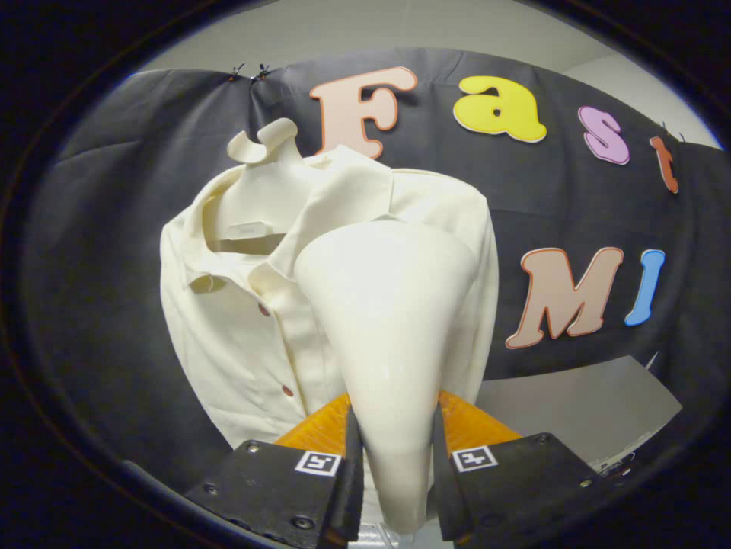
- What's the depth to the cream button-up shirt at pixel <241, 328> (centimetres)? Use a full sentence.
- The cream button-up shirt at pixel <241, 328> has a depth from the camera of 21.8 cm.
- At what distance from the camera does the surface at <394, 418> appear (centimetres)? Use a full sentence.
- From the lens, the surface at <394, 418> is about 9.3 cm away.
- At what distance from the camera does the surface at <496, 120> appear (centimetres)? Use a full sentence.
- Seen from the camera, the surface at <496, 120> lies at a depth of 39.9 cm.
- Depth of the surface at <392, 121> from the viewer (centimetres)? Use a full sentence.
- The distance from the camera to the surface at <392, 121> is 46.0 cm.
